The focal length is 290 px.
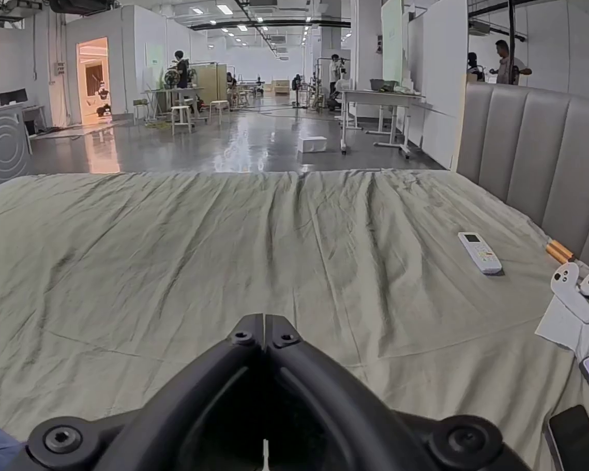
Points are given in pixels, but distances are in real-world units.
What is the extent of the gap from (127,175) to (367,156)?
2751mm

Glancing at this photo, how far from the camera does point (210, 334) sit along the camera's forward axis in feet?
1.209

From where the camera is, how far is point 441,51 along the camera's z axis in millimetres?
2398

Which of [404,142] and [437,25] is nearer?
[437,25]

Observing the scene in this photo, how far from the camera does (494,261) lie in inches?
19.00

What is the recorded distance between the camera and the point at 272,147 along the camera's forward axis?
11.546 feet

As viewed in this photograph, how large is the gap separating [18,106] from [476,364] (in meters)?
3.272

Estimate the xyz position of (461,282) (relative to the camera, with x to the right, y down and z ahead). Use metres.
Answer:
(0.293, 0.089, 0.467)

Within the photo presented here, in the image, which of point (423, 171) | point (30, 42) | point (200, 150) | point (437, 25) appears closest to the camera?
point (423, 171)

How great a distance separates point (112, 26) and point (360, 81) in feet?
19.759

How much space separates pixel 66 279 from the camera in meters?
0.416

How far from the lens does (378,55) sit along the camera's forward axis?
4.829m

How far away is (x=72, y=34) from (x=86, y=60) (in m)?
0.848

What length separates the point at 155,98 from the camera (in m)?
5.525

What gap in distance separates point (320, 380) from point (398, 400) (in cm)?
28.3

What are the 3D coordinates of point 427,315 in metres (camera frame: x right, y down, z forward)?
(0.197, 0.123, 0.405)

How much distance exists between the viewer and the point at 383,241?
1.925 ft

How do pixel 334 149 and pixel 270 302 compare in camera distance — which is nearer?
pixel 270 302

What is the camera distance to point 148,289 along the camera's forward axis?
431 mm

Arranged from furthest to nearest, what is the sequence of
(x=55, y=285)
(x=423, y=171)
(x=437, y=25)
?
(x=437, y=25)
(x=423, y=171)
(x=55, y=285)

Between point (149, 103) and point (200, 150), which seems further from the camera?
point (149, 103)

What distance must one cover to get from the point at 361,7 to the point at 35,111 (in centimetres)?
776.8

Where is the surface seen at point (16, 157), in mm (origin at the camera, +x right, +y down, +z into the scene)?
(-2513, -609, 1775)
